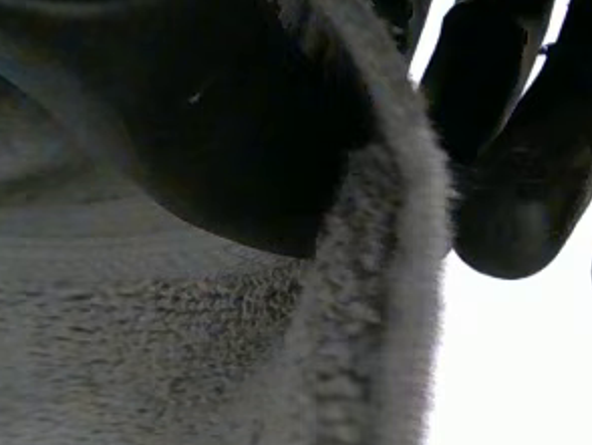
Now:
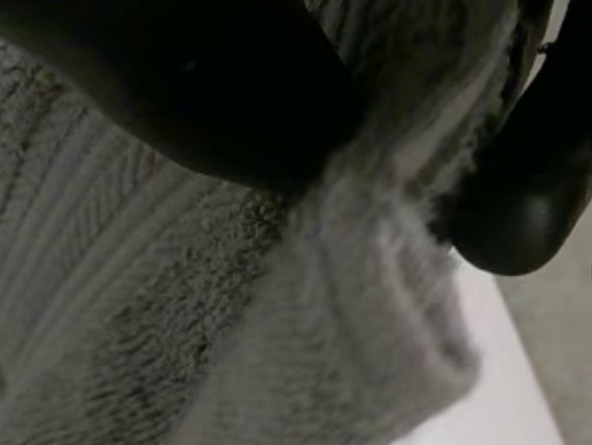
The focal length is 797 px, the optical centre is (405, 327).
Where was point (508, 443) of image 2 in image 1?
out of view
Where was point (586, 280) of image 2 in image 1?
out of view
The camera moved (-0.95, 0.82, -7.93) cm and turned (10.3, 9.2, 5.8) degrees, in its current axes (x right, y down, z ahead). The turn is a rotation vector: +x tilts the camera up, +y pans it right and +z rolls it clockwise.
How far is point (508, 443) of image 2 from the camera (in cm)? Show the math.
Match in image 1: out of view, so can't triangulate
Estimated depth ≈ 66.3 cm
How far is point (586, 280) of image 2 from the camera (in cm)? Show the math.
Match in image 1: out of view, so can't triangulate
Estimated depth ≈ 73.1 cm
